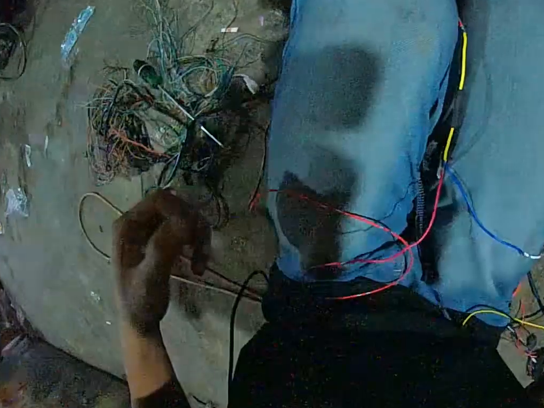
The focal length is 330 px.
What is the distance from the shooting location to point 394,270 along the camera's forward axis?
1.069 ft

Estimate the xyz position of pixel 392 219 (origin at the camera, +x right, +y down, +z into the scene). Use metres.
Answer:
(0.113, 0.015, 0.295)

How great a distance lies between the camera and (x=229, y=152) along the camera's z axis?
664mm

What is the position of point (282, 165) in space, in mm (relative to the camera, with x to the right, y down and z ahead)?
(8, -32, 276)

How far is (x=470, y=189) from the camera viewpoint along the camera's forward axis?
216 millimetres

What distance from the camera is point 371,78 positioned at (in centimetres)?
17.2

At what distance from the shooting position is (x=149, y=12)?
2.100 ft

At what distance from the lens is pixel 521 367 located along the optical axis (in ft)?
1.86

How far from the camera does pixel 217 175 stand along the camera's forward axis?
69.7 cm

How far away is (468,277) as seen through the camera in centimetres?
26.7

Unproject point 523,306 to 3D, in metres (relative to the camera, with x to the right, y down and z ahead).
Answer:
(0.533, 0.241, 0.536)

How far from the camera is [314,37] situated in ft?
0.59
